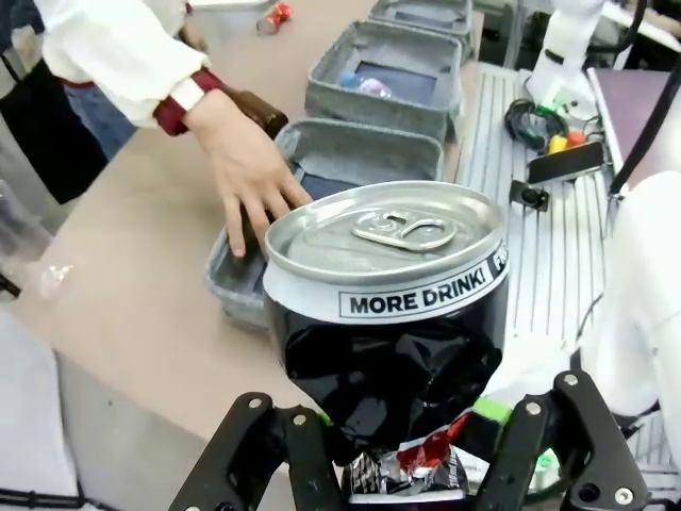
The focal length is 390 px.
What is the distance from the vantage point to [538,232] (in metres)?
0.677

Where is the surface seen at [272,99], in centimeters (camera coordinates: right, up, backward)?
(-12.9, 30.7, -68.1)

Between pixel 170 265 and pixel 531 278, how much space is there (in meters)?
0.586

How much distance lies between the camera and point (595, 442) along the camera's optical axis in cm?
7.6

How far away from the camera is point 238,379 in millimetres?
418

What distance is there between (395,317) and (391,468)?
0.157 feet

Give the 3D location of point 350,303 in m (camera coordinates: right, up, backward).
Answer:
(0.002, -0.009, -0.080)

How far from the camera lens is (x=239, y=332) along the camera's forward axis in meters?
0.448

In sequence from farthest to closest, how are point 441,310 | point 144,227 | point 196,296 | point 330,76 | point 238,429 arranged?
point 330,76 → point 144,227 → point 196,296 → point 238,429 → point 441,310

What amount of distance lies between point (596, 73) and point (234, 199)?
1.140m

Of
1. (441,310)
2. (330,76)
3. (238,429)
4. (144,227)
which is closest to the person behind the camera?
(441,310)

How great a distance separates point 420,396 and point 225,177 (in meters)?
0.375

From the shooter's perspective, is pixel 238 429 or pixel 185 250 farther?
pixel 185 250

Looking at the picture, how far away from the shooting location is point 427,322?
3.09 inches

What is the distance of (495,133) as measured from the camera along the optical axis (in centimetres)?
82.4

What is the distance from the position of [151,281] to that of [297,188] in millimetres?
245

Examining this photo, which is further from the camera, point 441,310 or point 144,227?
point 144,227

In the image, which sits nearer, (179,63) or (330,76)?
(179,63)

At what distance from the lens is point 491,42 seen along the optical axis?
6.584 feet

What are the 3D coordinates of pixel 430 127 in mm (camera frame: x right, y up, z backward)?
(129, 193, -524)

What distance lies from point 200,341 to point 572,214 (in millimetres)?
725

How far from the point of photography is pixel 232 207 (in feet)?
1.353

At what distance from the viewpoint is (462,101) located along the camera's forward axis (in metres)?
0.623
